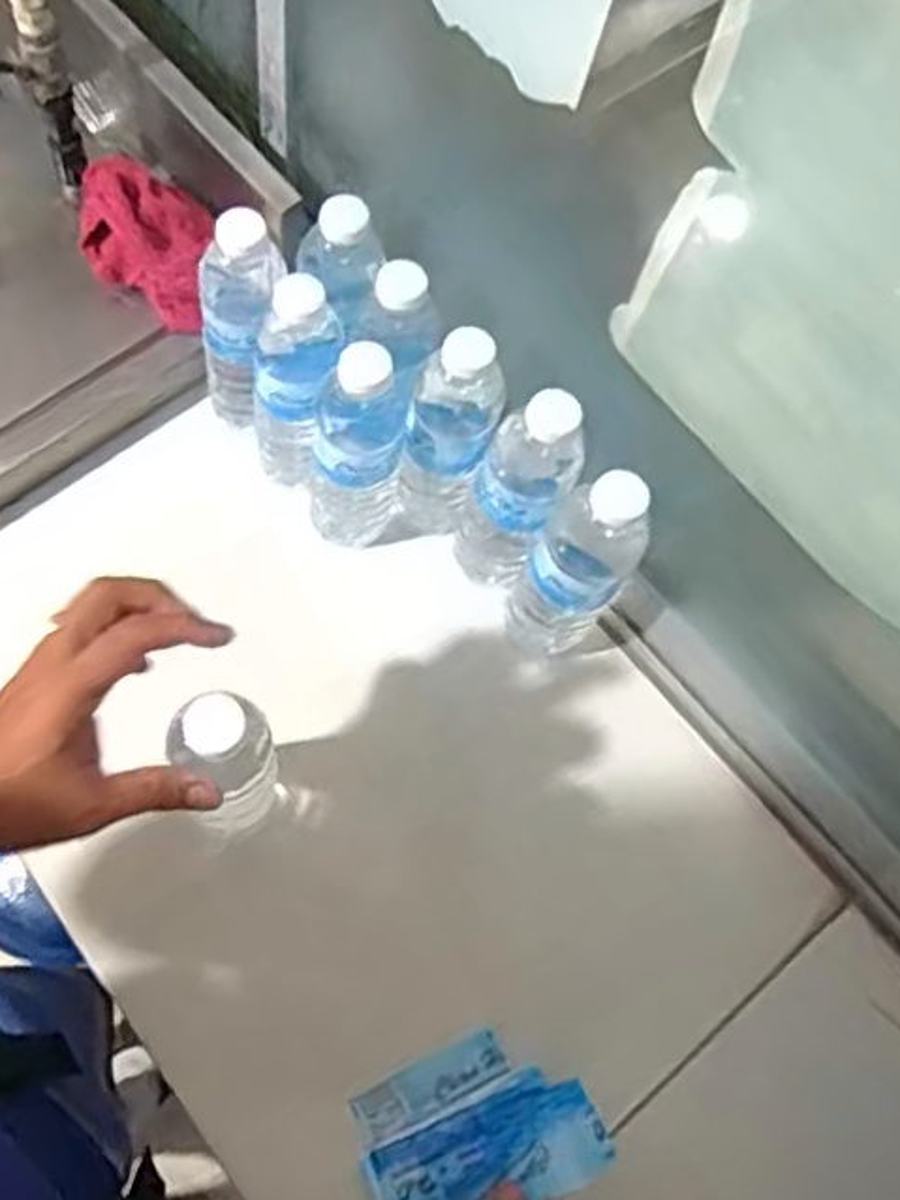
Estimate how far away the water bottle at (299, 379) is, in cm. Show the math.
Endpoints: (318, 278), (267, 475)
Physical size ≈ 13.9 cm
Size in the image = √((318 - 267)² + (475 - 278)²) = 203 px
Focal length ≈ 1070 px
Depth = focal length · physical size / size in the image = 1070 · 13.9 / 203 = 73.3 cm
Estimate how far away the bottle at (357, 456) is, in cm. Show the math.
Endpoints: (366, 340), (349, 548)
Physical size ≈ 14.1 cm
Size in the image = √((366 - 349)² + (548 - 340)²) = 209 px
Depth = focal length · physical size / size in the image = 1070 · 14.1 / 209 = 72.2 cm
